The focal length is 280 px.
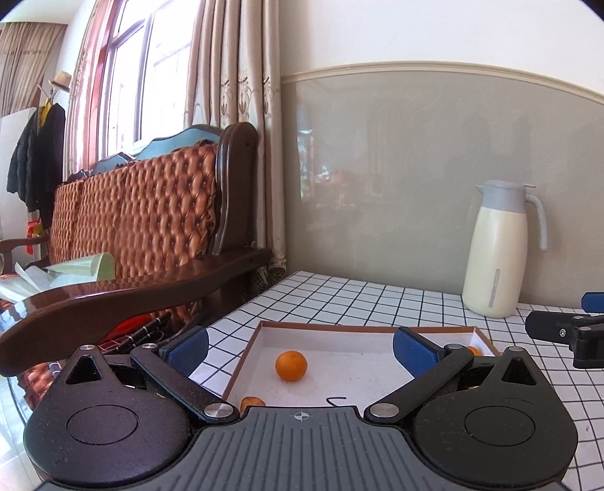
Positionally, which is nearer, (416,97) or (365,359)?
(365,359)

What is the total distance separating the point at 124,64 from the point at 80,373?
212.9cm

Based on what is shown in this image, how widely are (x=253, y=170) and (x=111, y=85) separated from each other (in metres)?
1.632

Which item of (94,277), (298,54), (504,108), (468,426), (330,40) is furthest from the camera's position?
(94,277)

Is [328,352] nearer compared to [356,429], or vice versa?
[356,429]

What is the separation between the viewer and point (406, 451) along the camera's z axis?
0.150 ft

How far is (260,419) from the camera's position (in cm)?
5.8

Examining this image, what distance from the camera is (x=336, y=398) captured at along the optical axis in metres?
0.306

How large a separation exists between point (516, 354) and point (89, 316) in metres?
0.438

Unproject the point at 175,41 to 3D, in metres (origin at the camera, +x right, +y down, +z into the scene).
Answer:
(-0.642, -1.115, 1.004)

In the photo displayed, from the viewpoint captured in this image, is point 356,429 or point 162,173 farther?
point 162,173

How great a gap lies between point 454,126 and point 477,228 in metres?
0.256

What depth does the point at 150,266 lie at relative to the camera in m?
0.723

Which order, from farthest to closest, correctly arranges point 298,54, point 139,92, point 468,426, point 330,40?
point 139,92
point 298,54
point 330,40
point 468,426

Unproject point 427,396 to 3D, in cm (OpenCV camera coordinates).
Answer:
(3.4, 3.7, 6.6)

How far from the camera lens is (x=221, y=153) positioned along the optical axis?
633mm

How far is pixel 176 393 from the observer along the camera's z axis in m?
0.065

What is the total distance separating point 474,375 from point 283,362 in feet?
0.906

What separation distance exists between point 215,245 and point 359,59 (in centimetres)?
61.8

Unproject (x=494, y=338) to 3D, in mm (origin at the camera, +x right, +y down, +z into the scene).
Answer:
(340, 137, 403)

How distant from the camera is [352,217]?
71.2 cm

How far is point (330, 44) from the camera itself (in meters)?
0.625

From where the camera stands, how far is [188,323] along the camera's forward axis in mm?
609
